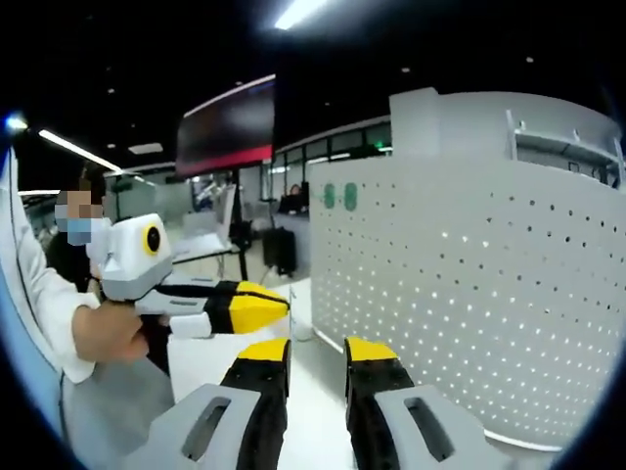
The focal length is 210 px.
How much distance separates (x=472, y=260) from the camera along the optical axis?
0.587ft

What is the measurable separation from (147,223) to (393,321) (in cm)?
32.7

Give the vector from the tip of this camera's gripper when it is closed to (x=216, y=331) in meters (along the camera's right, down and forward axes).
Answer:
(-0.089, 0.014, 0.009)

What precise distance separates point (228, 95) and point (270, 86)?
20.2 cm

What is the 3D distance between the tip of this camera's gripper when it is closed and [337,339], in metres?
0.310

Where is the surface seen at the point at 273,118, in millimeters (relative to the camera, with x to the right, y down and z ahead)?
(-143, -407, 590)

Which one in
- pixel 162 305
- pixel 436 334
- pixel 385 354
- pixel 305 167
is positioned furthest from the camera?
pixel 305 167

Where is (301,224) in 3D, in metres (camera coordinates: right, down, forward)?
(-0.182, -0.206, 2.524)

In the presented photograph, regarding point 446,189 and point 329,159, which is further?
point 329,159

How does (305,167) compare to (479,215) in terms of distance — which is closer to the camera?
(479,215)

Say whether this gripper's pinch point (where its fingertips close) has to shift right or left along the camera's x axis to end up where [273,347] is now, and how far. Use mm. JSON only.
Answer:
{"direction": "left", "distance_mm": 32}

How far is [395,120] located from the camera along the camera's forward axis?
2.453 metres

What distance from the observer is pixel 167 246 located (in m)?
0.167

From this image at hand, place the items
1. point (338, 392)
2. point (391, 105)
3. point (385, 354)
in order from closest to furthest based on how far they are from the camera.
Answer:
1. point (385, 354)
2. point (338, 392)
3. point (391, 105)

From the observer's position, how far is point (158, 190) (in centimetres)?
383.9

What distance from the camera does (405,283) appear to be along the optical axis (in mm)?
258

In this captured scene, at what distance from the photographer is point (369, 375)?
6.7 centimetres

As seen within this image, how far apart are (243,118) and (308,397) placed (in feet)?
2.710

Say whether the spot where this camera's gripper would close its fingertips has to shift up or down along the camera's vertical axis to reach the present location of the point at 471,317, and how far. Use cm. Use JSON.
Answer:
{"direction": "down", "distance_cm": 3.4}

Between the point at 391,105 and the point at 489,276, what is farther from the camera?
the point at 391,105

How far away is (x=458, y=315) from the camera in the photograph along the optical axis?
196 mm

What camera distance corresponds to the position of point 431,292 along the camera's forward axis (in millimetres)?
226

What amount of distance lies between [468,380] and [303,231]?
7.795ft

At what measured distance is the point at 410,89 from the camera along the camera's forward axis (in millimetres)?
2101

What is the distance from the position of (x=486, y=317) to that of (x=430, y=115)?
9.371ft

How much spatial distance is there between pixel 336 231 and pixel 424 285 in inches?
6.87

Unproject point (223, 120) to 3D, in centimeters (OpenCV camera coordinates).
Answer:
(-36.3, -47.1, 64.9)
